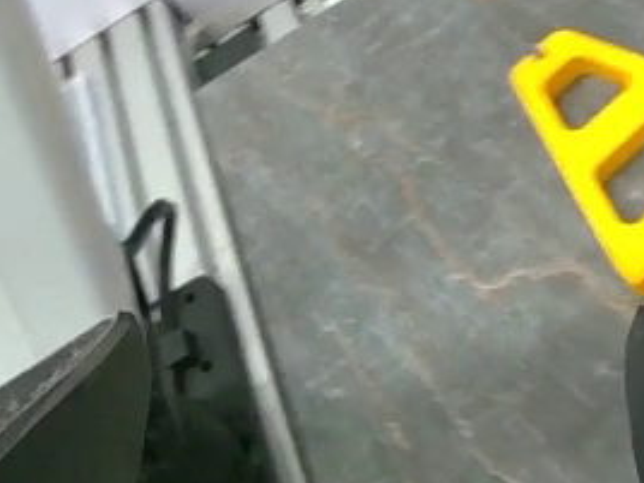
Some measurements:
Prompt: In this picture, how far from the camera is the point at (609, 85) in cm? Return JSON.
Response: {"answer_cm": 47}

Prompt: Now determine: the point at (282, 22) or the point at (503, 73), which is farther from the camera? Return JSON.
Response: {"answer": "point at (282, 22)"}

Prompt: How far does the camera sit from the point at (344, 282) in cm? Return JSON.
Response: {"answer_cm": 49}

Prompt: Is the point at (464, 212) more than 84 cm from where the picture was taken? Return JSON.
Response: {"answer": false}

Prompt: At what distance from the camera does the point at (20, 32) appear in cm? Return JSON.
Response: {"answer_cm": 24}

